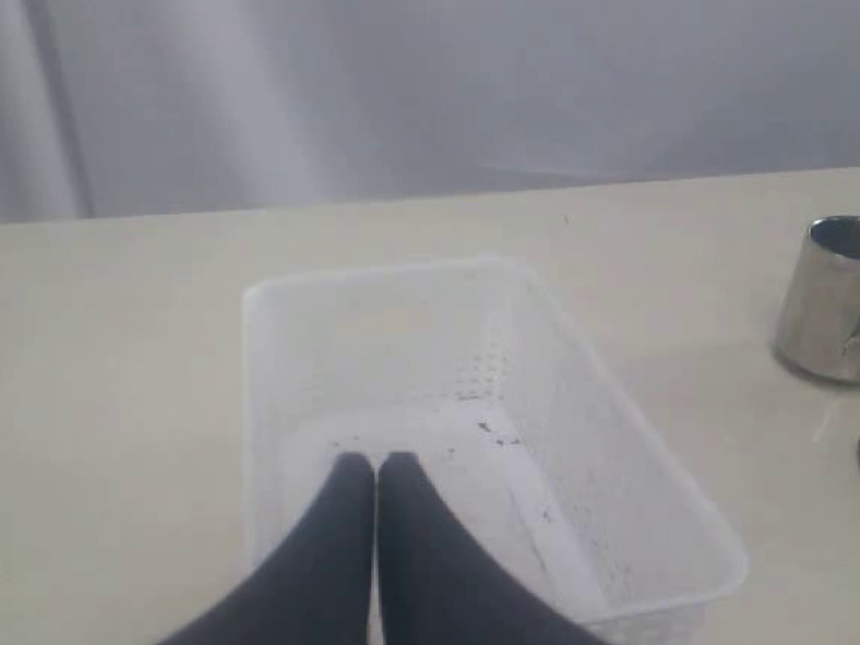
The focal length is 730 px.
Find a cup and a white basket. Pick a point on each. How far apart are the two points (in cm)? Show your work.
Cup: at (819, 326), depth ≈ 42.3 cm
White basket: at (453, 364), depth ≈ 41.9 cm
Offset across the image ≈ 20.9 cm
Depth offset = 42.3 − 41.9 = 0.4 cm
Total distance = √(offset across the image² + depth offset²) = √(20.9² + 0.4²) = 20.9 cm
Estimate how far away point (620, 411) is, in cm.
30.2
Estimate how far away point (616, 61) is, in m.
0.743
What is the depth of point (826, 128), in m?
0.818
